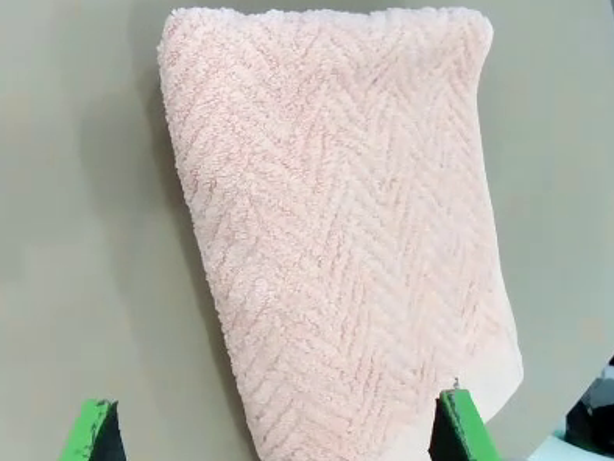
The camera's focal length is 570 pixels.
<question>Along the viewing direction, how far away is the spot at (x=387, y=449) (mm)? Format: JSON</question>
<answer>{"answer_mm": 263}</answer>
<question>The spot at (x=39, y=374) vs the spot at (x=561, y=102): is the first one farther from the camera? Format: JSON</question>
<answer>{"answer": false}</answer>
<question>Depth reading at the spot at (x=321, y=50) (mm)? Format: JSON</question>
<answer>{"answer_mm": 241}</answer>
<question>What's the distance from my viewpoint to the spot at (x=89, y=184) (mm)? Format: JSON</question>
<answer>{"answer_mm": 232}</answer>
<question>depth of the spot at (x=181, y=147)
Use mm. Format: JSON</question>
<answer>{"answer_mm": 220}</answer>
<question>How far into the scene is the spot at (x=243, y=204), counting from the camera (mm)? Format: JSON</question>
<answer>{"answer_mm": 224}</answer>
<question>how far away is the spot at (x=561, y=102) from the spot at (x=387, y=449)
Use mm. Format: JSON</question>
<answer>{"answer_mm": 419}</answer>
